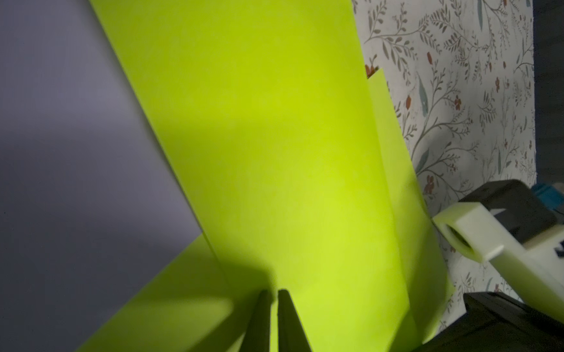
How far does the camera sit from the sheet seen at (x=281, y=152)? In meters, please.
0.097m

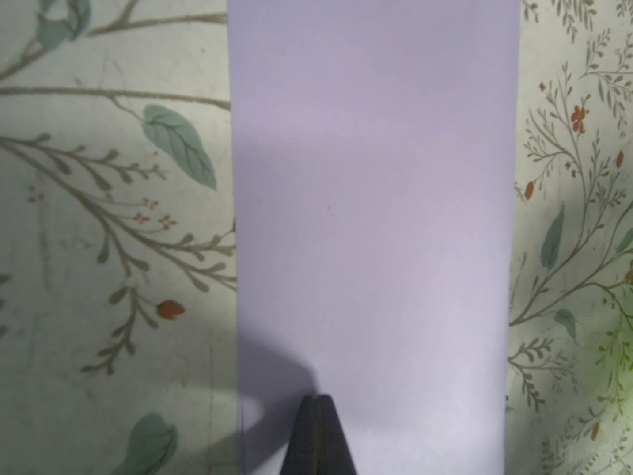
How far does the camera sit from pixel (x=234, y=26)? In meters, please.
0.082m

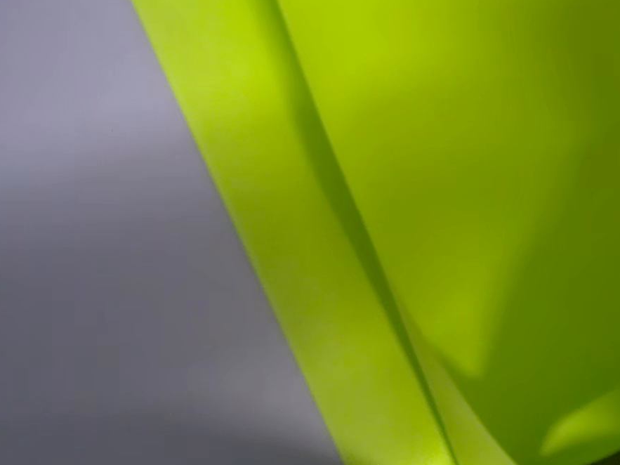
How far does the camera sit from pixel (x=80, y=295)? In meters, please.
0.073m

